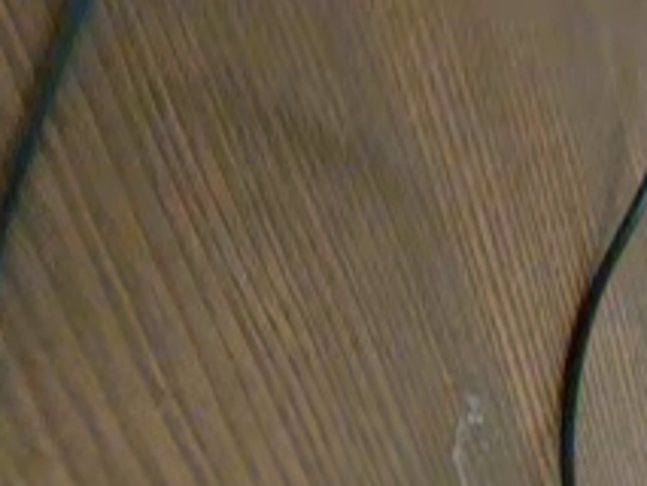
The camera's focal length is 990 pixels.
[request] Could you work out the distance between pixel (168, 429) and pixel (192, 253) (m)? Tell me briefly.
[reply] I'd say 0.032 m.
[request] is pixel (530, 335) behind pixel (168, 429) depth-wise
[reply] yes
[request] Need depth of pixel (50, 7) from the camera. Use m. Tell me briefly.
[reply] 0.159 m or so.
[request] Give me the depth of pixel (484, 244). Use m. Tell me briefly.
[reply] Maybe 0.215 m.
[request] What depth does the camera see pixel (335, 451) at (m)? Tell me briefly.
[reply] That's 0.193 m.
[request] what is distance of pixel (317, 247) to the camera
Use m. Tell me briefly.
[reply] 0.190 m from the camera.
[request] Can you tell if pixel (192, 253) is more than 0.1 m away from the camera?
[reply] yes
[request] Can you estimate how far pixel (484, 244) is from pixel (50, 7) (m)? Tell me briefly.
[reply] I'd say 0.103 m.
